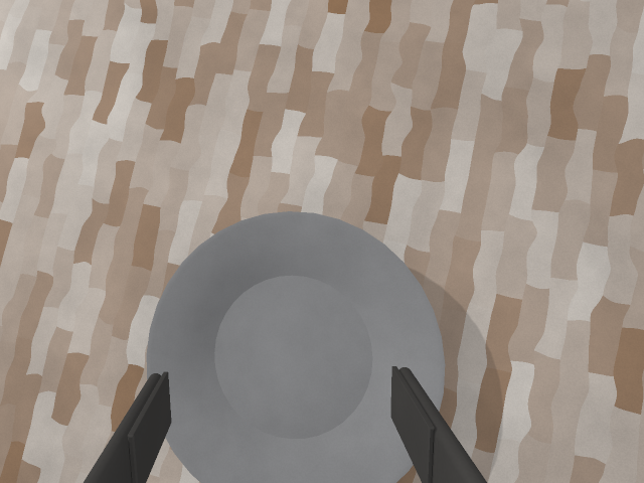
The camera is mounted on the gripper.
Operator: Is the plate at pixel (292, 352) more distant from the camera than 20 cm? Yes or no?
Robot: yes
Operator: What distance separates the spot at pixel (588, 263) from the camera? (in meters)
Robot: approx. 0.25 m
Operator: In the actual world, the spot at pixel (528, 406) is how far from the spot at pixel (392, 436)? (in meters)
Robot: approx. 0.08 m
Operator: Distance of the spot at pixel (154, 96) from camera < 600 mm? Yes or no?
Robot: yes
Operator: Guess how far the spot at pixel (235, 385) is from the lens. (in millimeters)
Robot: approx. 250 mm
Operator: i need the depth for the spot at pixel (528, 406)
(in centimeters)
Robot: approx. 24 cm
